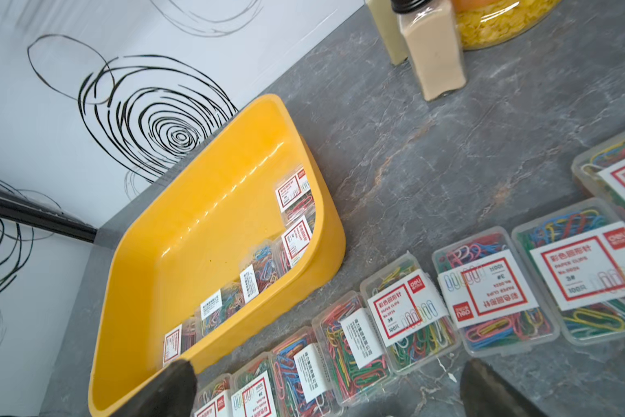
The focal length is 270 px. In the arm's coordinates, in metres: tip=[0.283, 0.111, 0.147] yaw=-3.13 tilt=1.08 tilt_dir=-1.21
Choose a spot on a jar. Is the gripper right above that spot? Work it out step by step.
Jar: pixel (421, 1)
Spot straight below the gripper: (433, 379)
Gap right in the picture ≈ 0.060 m (measured parallel to the ground, though from here the point appears left of the landing spot)
Gap up in the picture ≈ 0.232 m
Picture right, in the arm's axes = (cos(yaw), sin(yaw)) = (cos(-3.13), sin(-3.13)) = (-1.000, -0.012)
Picture up, in the arm's axes = (-sin(yaw), cos(yaw)) = (0.012, -1.000)
Move = gap right * picture right + gap up * picture up = 0.060 * (-1.000, -0.012) + 0.232 * (0.012, -1.000) = (-0.057, -0.233) m
New position = tip + move = (0.283, 0.111) + (-0.057, -0.233) = (0.226, -0.122) m
Distance to move = sqrt((-0.057)^2 + (-0.233)^2) = 0.240 m
Lined up (within 0.02 m)? 0.240 >= 0.02, so no
